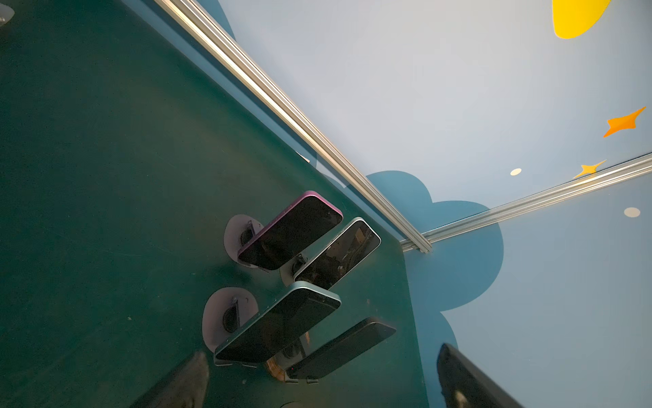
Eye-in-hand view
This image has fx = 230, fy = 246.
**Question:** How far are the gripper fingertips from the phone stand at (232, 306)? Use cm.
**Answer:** It measures 26.1cm.

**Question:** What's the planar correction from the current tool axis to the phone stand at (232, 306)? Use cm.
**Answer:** It's 12.1cm to the left and 14.7cm down in the gripper's frame.

